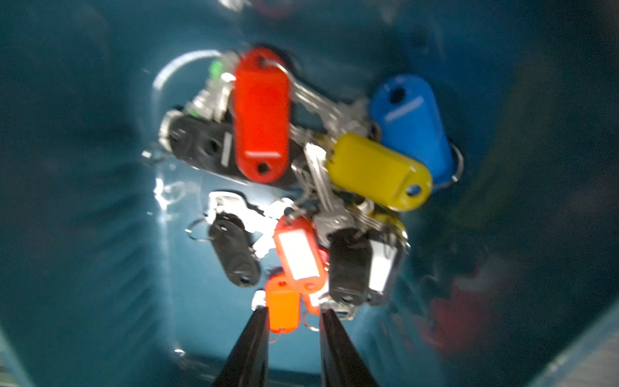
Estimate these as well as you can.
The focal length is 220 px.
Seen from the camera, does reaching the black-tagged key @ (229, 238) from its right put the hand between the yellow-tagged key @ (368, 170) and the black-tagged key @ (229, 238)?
yes

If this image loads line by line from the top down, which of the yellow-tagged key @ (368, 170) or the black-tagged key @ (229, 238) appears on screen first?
the yellow-tagged key

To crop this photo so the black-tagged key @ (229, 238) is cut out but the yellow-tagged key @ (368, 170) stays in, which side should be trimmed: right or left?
left

